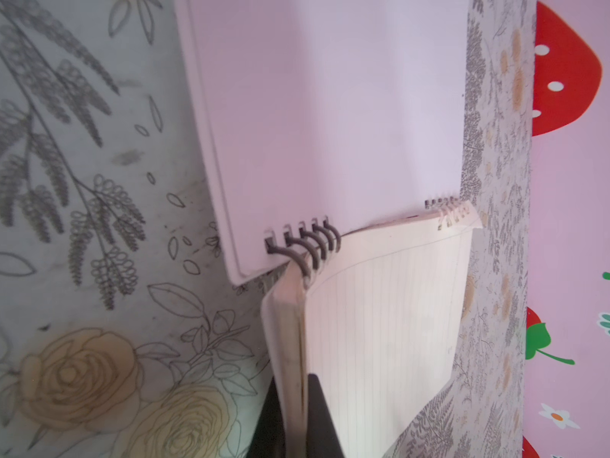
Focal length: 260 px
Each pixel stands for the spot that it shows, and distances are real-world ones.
Euclidean point (527,214)–point (151,257): 46.7 cm.
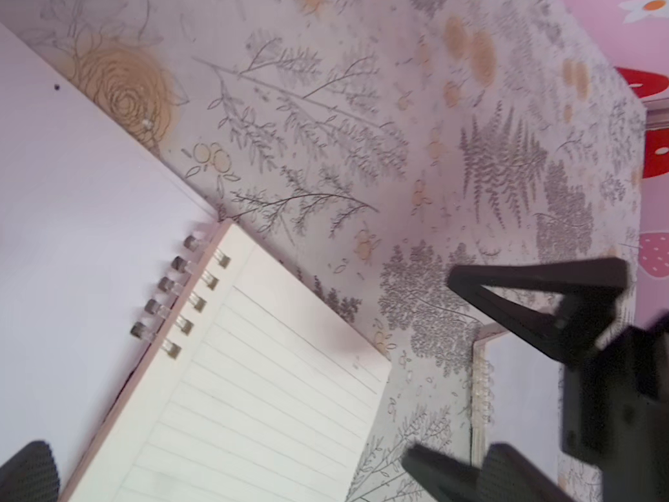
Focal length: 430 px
Euclidean point (8,6)–point (413,47): 21.9 cm.
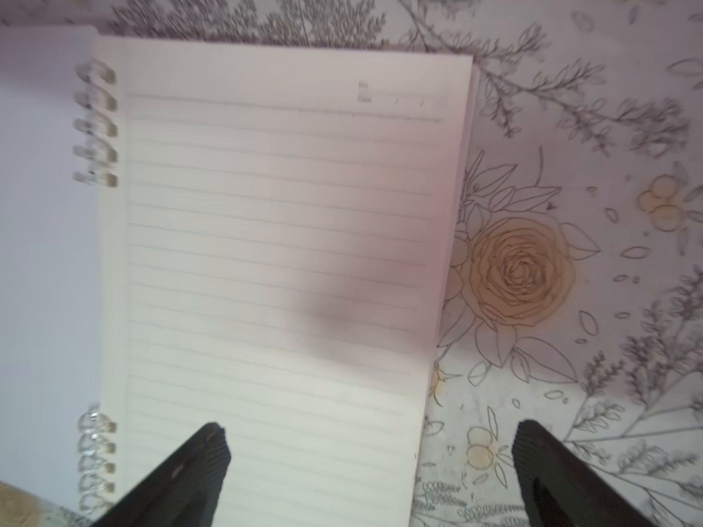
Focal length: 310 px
Euclidean point (17,197)–point (74,350): 7.4 cm.
